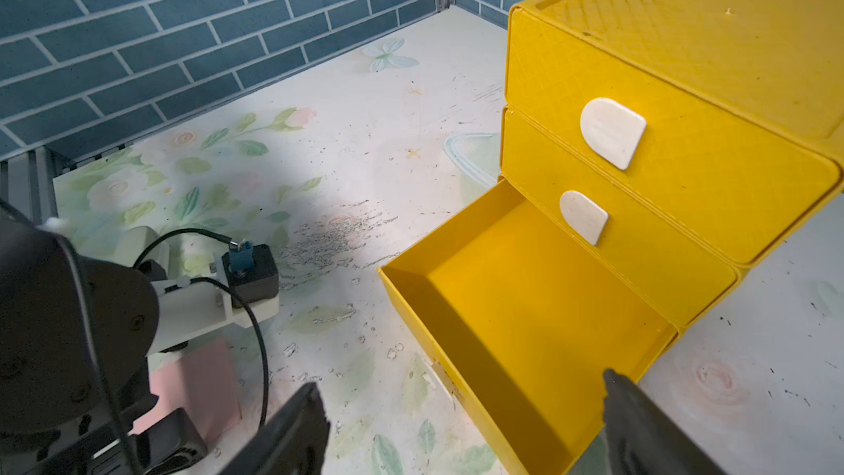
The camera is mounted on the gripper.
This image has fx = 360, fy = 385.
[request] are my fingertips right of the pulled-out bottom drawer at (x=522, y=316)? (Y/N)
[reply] N
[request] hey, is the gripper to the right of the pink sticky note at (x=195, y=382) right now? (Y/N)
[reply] Y
